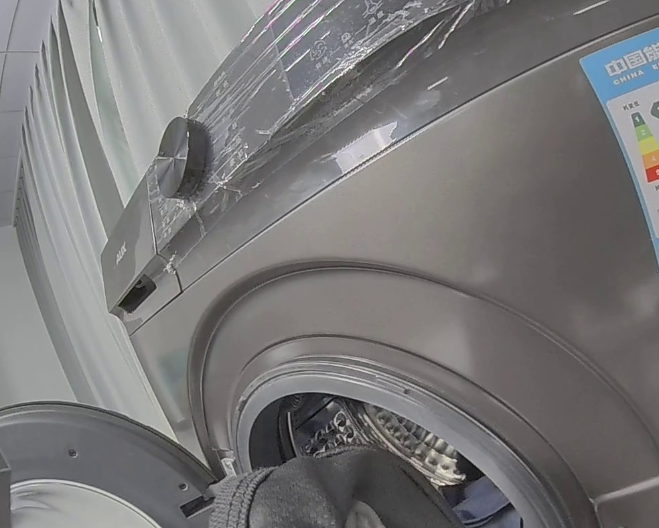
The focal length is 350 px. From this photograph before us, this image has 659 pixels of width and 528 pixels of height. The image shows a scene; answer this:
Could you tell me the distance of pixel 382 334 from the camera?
194 mm

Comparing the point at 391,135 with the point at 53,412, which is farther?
the point at 53,412

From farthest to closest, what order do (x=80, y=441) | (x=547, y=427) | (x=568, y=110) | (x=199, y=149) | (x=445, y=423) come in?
(x=80, y=441), (x=199, y=149), (x=445, y=423), (x=547, y=427), (x=568, y=110)

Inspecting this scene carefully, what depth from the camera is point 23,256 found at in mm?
2952

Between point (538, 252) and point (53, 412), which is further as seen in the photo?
point (53, 412)

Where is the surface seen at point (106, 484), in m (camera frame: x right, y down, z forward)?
(-0.244, 0.229, 0.287)

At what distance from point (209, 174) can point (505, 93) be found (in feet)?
0.590

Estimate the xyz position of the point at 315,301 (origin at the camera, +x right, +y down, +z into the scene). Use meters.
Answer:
(-0.009, 0.023, 0.220)

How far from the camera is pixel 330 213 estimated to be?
184mm

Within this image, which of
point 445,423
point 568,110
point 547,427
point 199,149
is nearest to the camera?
point 568,110

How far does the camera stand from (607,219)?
4.28 inches

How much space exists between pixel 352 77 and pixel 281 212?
0.278 feet

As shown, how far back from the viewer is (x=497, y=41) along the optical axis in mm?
117

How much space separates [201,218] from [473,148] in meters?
0.186

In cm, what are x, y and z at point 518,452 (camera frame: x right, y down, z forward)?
(10.2, 9.7, 15.4)

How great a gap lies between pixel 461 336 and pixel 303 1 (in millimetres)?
193

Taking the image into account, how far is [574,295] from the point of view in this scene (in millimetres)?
121

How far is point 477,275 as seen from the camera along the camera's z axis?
0.145 meters

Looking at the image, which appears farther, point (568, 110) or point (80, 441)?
point (80, 441)

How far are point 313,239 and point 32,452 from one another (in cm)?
38.1

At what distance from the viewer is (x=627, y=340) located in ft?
0.360

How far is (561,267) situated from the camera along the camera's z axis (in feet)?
0.402

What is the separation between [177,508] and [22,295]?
3.876 meters
